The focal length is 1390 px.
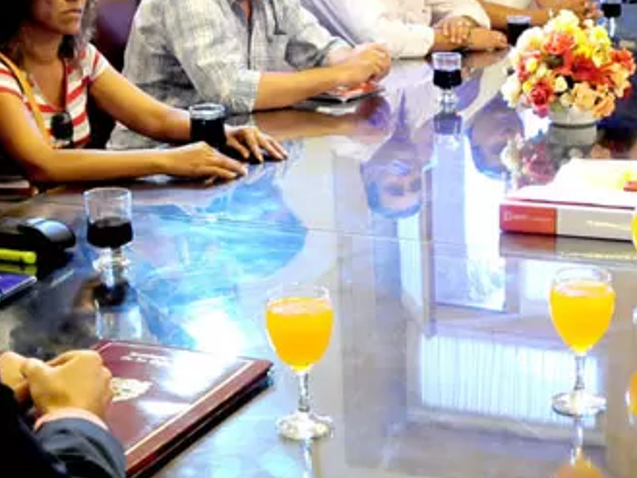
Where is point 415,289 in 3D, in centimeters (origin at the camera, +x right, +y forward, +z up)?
(13, 191, -7)

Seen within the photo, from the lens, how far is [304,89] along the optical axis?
10.4 feet

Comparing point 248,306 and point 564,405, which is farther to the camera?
point 248,306

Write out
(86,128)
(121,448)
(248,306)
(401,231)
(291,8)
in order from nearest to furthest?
(121,448) → (248,306) → (401,231) → (86,128) → (291,8)

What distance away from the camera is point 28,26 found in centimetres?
272

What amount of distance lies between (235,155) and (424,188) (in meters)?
0.41

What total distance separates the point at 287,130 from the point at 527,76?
0.52 meters

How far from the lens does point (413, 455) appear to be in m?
1.41

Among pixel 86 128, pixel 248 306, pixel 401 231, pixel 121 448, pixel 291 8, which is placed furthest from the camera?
pixel 291 8

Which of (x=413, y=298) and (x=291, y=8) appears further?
(x=291, y=8)

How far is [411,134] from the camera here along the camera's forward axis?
113 inches

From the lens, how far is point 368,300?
187cm

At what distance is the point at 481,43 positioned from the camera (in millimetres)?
3911

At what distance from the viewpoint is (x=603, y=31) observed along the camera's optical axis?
9.20 ft

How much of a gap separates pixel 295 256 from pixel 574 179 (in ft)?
1.88

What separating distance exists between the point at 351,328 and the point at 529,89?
1.18 m

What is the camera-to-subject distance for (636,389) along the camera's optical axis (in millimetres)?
1546

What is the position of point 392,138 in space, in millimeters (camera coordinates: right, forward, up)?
(151, 2854, 206)

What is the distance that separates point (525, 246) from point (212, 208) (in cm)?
56

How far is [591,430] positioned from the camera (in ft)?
4.74

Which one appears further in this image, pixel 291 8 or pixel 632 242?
pixel 291 8

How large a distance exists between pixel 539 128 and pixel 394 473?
1.65 meters

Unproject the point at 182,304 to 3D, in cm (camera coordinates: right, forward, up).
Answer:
(-18, 187, -9)
